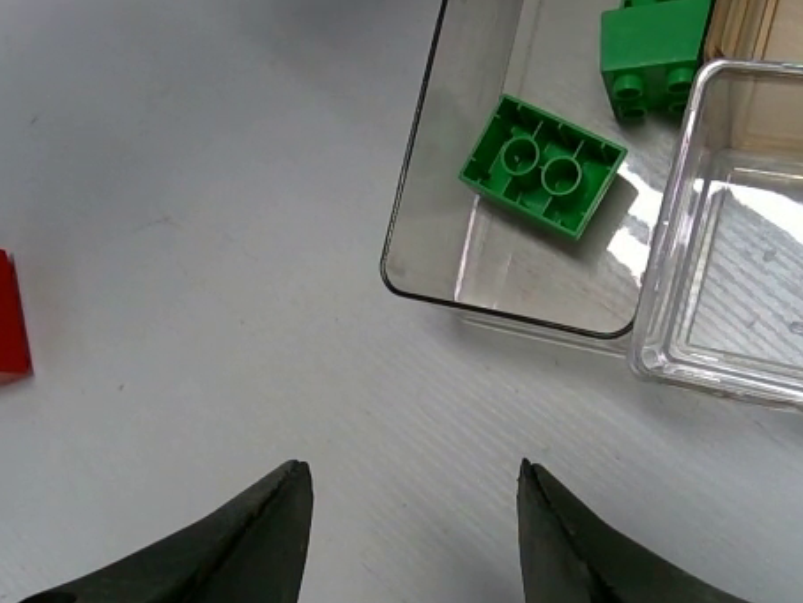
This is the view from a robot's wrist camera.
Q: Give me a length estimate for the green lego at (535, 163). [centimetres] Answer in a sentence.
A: From one end to the other, the green lego at (535, 163) is roughly 5 centimetres.
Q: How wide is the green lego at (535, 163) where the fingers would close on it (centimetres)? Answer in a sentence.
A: From the image, the width of the green lego at (535, 163) is estimated at 3 centimetres.
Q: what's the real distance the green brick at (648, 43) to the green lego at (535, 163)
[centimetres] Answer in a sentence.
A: A straight line from the green brick at (648, 43) to the green lego at (535, 163) would be 5 centimetres long.
